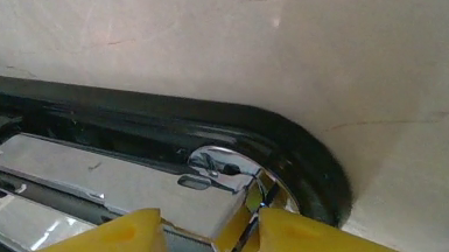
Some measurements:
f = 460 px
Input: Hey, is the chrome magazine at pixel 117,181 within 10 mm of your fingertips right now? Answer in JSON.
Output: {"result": false}
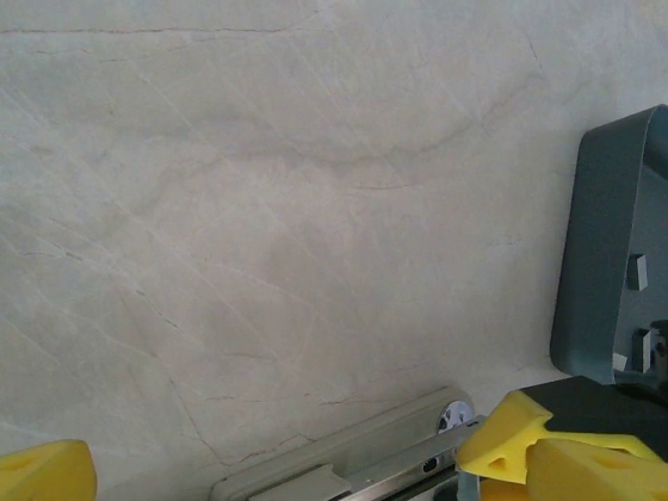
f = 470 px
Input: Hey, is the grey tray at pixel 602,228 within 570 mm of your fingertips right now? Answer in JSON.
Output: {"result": true}
